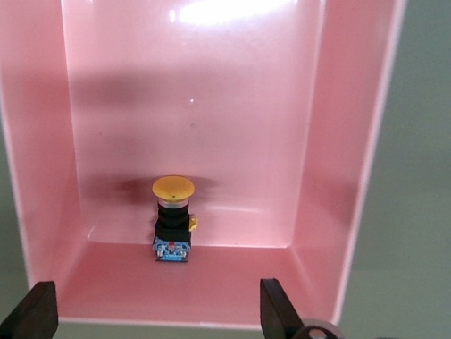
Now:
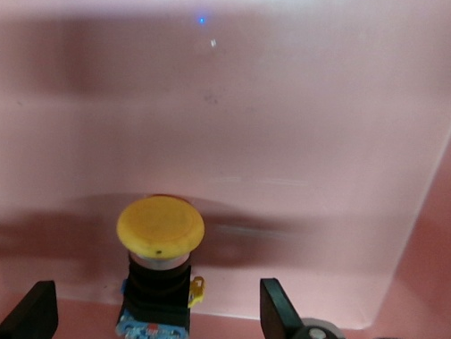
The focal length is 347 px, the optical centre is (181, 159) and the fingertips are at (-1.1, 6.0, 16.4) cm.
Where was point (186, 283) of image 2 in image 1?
[187, 217]
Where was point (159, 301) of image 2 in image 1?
[174, 227]
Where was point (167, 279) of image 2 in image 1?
[178, 215]
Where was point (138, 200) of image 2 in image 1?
[160, 178]
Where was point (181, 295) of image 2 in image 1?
[185, 224]
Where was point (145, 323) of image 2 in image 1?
[167, 241]
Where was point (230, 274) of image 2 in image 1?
[210, 217]
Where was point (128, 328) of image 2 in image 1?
[159, 246]
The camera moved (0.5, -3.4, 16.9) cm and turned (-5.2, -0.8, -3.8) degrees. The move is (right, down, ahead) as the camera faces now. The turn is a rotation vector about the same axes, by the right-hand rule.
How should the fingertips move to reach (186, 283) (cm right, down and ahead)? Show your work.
In image 1: (187, 217)
Lens distortion: small
With the camera's turn undone = (187, 217) rotated by (5.2, 0.8, 3.8) degrees = (189, 185)
Parallax in y = 185 - 283 = -98 px
Pixels from centre = 185 - 159 = 26 px
Depth = (focal length * move down - pixels from centre * move ahead) / parallax = (347 * (-3.4) - 26 * 16.9) / (-98) = (-1179.8 - 439.4) / (-98) = -1619.2 / (-98) = 16.5 cm
Right of the camera = (x - centre x) * depth / focal length = (186 - 181) * 16.5 / 347 = 0.2 cm
Down from the camera = (y - centre y) * depth / focal length = (283 - 159) * 16.5 / 347 = 5.9 cm
Offset = (right, down, depth) - fingertips = (0.2, 5.9, 16.5) - (-1.1, 6.0, 16.4) = (1.3, -0.1, 0.1) cm
Between the fingers? yes
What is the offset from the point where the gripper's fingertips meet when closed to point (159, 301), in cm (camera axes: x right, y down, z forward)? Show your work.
In image 1: (174, 227)
Lens distortion: small
With the camera's turn undone = (174, 227) rotated by (5.2, 0.8, 3.8) degrees = (176, 194)
Parallax in y = 194 - 301 = -107 px
Pixels from centre = 194 - 159 = 35 px
Depth = (focal length * move down - pixels from centre * move ahead) / parallax = (347 * (-3.4) - 35 * 16.9) / (-107) = (-1179.8 - 591.5) / (-107) = -1771.3 / (-107) = 16.6 cm
Right of the camera = (x - centre x) * depth / focal length = (159 - 181) * 16.6 / 347 = -1.1 cm
Down from the camera = (y - centre y) * depth / focal length = (301 - 159) * 16.6 / 347 = 6.8 cm
Offset = (right, down, depth) - fingertips = (-1.1, 6.8, 16.6) - (-1.1, 6.0, 16.4) = (0.0, 0.8, 0.2) cm
Between the fingers? yes
